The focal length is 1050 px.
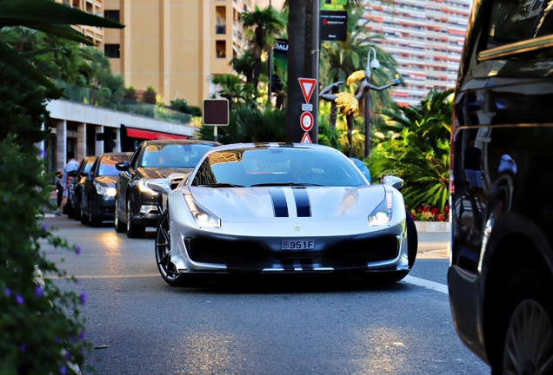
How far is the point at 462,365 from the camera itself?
5594 mm

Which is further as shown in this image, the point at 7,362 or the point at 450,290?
the point at 450,290

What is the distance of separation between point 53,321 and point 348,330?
4.30 m

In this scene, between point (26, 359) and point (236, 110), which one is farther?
point (236, 110)

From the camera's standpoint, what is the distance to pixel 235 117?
3481cm

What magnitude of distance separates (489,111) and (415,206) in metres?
16.6

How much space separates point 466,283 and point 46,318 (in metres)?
1.85

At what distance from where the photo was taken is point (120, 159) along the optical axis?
2308 centimetres

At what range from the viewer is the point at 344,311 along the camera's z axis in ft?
25.7

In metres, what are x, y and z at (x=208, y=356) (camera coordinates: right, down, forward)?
(-0.39, 0.96, 5.93)

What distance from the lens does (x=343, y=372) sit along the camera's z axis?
5.42 m

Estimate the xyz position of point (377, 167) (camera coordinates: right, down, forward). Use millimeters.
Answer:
(2058, -398, 21281)

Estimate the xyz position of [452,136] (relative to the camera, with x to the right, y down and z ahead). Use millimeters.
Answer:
(747, -216, 4441)

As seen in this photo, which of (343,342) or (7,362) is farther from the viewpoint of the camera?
(343,342)

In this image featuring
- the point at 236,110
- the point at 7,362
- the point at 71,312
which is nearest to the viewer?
the point at 7,362

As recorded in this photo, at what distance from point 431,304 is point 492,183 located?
4434mm

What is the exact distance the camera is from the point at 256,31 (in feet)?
233

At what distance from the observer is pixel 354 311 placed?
7836 mm

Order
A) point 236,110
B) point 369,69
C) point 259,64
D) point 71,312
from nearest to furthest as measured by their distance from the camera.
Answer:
1. point 71,312
2. point 236,110
3. point 369,69
4. point 259,64

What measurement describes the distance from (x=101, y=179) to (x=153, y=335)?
50.7ft

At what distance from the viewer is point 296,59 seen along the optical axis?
2403 centimetres

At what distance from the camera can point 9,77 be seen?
17.7m

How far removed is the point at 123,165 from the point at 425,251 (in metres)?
6.62
